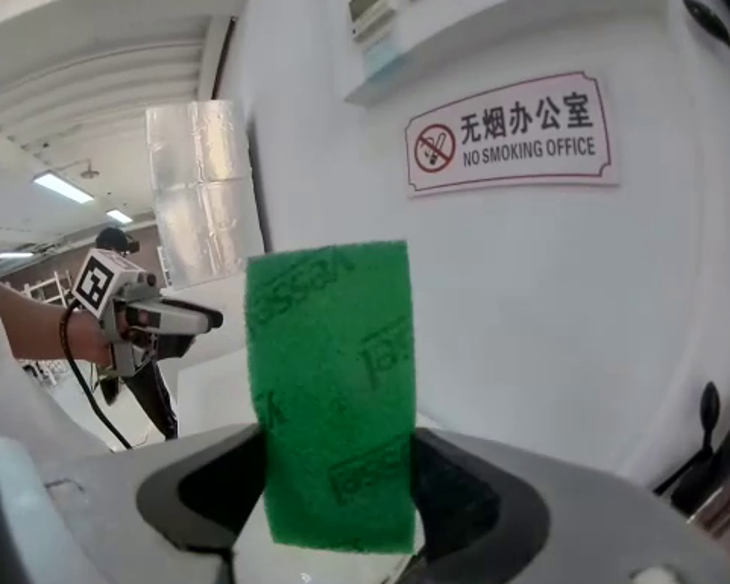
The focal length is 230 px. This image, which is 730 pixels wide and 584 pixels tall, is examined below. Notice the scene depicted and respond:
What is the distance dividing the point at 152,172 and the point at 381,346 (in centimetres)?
96.6

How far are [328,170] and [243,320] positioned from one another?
572 mm

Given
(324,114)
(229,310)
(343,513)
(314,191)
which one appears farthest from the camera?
(229,310)

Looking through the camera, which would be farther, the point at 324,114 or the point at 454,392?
the point at 324,114

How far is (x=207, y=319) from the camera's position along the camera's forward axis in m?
0.24

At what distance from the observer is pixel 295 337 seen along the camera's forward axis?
86 mm

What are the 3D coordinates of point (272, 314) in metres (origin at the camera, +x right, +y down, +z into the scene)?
(-0.037, 0.009, 0.087)

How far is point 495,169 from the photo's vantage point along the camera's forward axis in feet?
0.77

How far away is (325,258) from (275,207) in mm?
765

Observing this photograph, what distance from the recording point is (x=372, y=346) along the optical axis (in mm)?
87

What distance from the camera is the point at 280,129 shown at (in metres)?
0.60

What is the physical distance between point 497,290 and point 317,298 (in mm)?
251

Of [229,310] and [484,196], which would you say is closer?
[484,196]

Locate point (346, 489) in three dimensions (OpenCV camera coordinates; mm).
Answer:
(-6, 80, 74)

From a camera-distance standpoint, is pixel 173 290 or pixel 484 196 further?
pixel 173 290

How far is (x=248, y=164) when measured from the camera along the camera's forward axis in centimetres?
75.9

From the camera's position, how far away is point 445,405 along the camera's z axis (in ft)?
1.14

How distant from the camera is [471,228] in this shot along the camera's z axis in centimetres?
27.8

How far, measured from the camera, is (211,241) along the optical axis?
2.361 ft

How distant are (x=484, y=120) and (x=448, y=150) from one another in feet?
0.20

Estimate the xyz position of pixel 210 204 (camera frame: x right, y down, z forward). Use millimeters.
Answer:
(-547, -330, 697)

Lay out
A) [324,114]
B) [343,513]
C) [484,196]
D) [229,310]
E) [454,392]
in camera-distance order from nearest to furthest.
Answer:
[343,513]
[484,196]
[454,392]
[324,114]
[229,310]

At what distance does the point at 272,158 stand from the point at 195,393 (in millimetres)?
762
